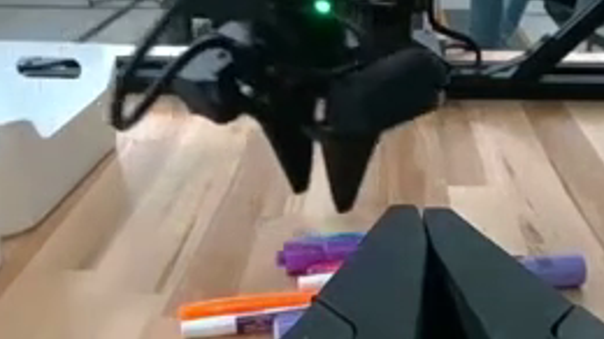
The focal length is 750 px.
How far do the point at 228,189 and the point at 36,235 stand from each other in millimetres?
137

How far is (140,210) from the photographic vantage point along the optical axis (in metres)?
0.547

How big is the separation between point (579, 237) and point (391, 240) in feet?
1.416

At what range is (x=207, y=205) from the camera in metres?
0.551

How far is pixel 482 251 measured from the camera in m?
0.089

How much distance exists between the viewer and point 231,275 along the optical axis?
0.465m

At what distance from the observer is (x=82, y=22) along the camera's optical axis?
4003mm

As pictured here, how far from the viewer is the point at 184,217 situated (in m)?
0.534

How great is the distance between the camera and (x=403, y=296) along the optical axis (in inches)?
3.03

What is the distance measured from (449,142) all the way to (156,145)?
0.251 meters

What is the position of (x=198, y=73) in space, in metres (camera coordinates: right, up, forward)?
(-0.055, 0.053, 0.413)

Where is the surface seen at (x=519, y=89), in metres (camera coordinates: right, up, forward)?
(0.219, 0.081, 0.738)

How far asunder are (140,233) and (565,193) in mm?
305

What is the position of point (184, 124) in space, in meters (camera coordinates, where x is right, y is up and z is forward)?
(-0.106, 0.043, 0.701)

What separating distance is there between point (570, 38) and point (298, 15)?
397mm

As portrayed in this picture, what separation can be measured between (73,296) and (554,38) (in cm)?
50.6

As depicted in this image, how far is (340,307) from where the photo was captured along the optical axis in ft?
0.245

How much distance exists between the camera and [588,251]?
472 millimetres
